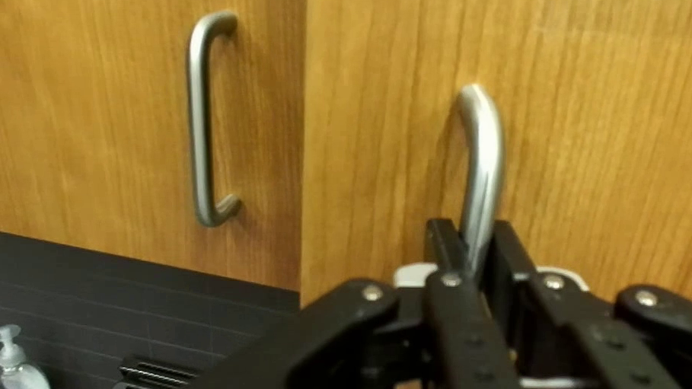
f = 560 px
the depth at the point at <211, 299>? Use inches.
29 in

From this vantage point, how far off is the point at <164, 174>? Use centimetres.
30 cm

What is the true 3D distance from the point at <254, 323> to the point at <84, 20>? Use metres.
0.51 m

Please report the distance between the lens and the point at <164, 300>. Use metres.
0.75 m

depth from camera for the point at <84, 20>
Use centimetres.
28 cm

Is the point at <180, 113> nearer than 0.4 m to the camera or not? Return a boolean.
true

